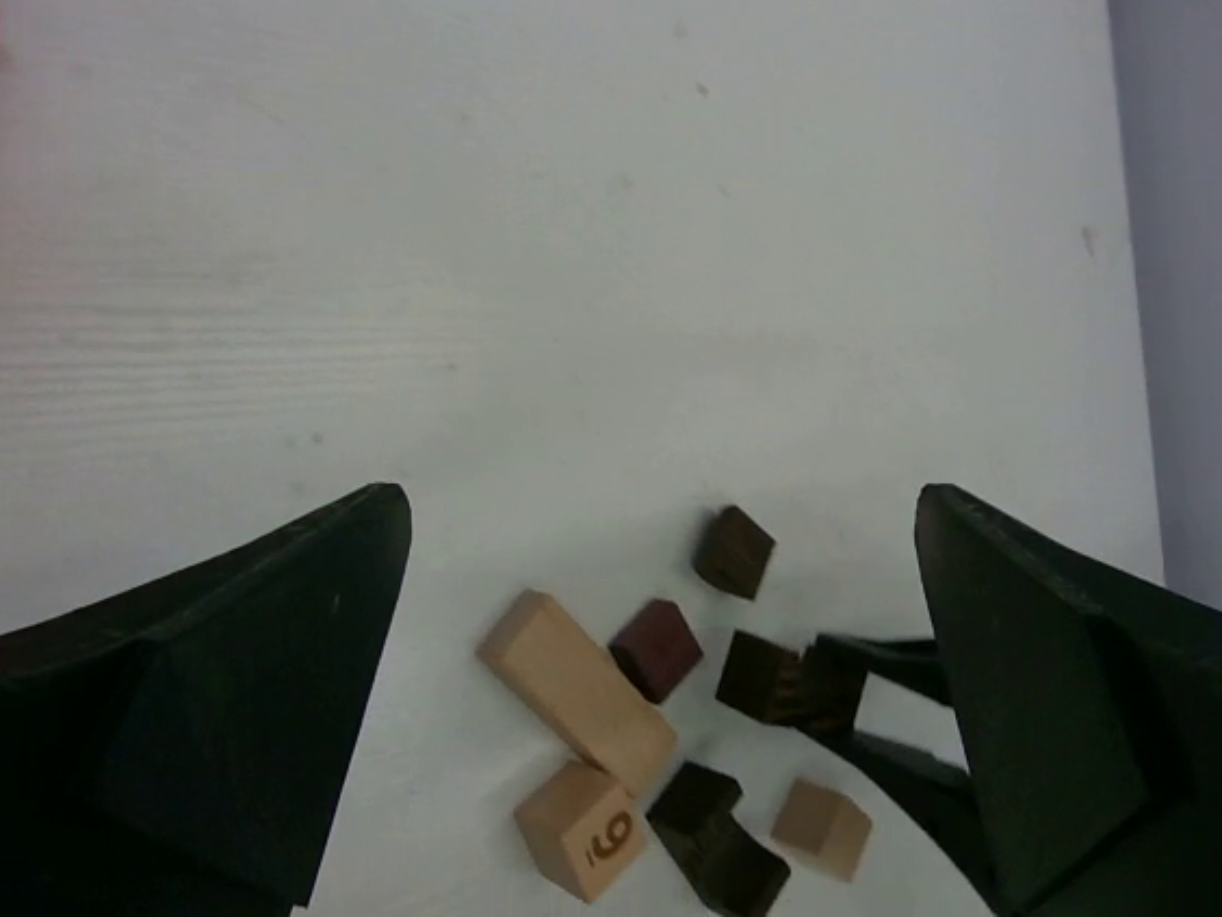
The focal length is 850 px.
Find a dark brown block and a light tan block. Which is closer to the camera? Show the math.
Dark brown block: pixel (733, 553), depth ≈ 38.4 cm
Light tan block: pixel (583, 829), depth ≈ 30.7 cm
Depths: 30.7 < 38.4
Closer: light tan block
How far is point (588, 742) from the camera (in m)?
0.326
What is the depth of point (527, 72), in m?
0.332
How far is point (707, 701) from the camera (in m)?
0.389
